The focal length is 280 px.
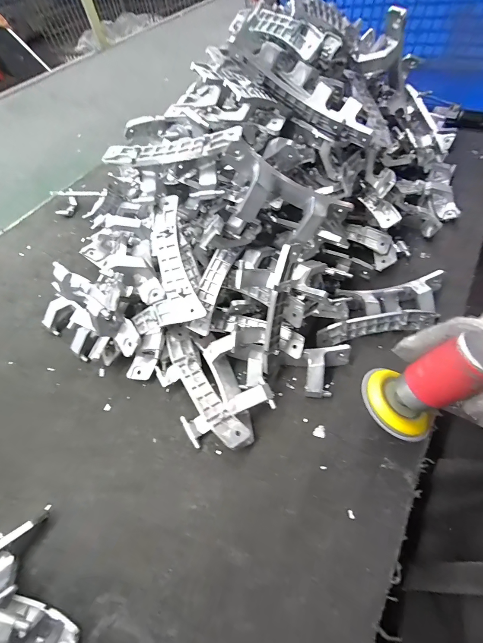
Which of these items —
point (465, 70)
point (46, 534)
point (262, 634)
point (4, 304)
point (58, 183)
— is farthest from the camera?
point (465, 70)

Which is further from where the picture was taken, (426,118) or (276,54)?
(426,118)

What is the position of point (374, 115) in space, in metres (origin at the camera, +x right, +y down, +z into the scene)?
(0.193, -0.299, 0.411)

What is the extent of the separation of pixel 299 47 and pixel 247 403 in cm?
42.1

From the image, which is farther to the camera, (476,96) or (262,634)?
(476,96)

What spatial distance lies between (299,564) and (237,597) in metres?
0.063

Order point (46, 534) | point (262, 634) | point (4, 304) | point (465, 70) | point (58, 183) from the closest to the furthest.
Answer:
1. point (262, 634)
2. point (46, 534)
3. point (4, 304)
4. point (58, 183)
5. point (465, 70)

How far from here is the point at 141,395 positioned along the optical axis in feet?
1.200

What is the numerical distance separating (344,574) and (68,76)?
1.946 m

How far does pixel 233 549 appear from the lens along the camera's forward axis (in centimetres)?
27.3

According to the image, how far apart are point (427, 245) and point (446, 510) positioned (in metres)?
0.380

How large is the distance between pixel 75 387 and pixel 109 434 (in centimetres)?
8.8

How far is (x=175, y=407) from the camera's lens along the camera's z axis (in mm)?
354

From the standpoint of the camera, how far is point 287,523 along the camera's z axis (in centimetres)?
28.2

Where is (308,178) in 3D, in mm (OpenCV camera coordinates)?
(93, -199, 395)

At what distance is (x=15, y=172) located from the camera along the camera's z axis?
0.760 m

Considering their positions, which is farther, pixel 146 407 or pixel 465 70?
pixel 465 70

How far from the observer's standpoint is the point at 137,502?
0.989 feet

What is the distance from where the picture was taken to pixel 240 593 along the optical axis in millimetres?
257

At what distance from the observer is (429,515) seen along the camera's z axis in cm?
34.2

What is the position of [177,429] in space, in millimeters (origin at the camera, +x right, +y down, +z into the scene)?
(-76, 129, 339)

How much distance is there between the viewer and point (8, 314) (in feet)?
1.509

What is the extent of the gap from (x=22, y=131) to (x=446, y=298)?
1.275m
